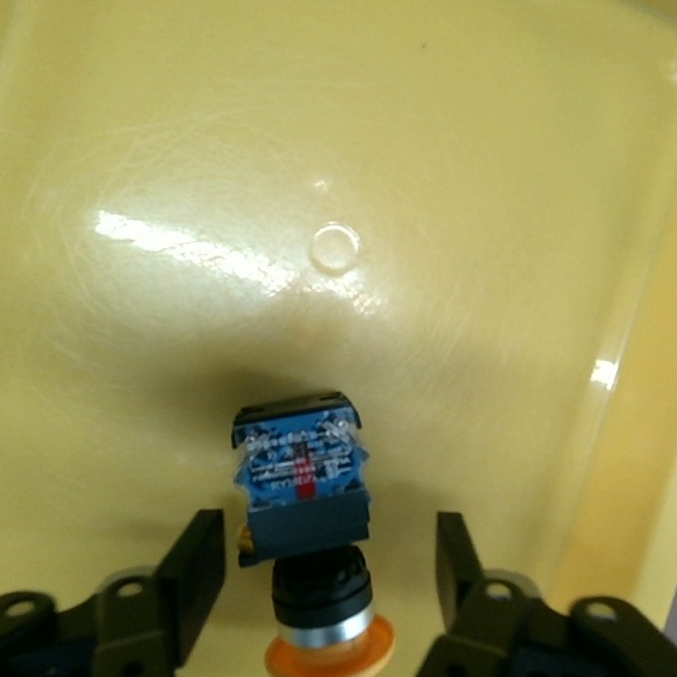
quick check: the yellow tray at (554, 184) left or right of the tool tip
Answer:
right
Determine the axial distance between the fingertips and the yellow tray. Give it in cm.
Answer:
~3.5 cm
